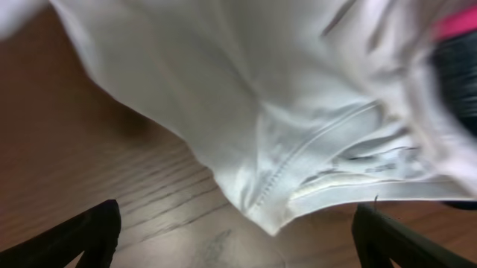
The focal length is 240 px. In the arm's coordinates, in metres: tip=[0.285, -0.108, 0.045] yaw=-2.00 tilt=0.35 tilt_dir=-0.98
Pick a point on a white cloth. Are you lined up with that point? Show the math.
White cloth: at (287, 83)
Spot straight below the gripper: (219, 177)
Error right in the image ≈ 0.039 m
Error up in the image ≈ 0.057 m
Image right, in the arm's axes = (cos(yaw), sin(yaw)) = (cos(-2.00), sin(-2.00)) = (-0.416, -0.909)
Image up, in the arm's axes = (-sin(yaw), cos(yaw)) = (0.909, -0.416)
Move = error right × image right + error up × image up = 0.039 × (-0.416, -0.909) + 0.057 × (0.909, -0.416) = (0.036, -0.059) m
New position = tip + move = (0.285, -0.108) + (0.036, -0.059) = (0.321, -0.167) m
Distance to move = √(0.036² + (-0.059)²) = 0.069 m
Lined up (within 0.02 m)? 0.069 ≥ 0.02, so no
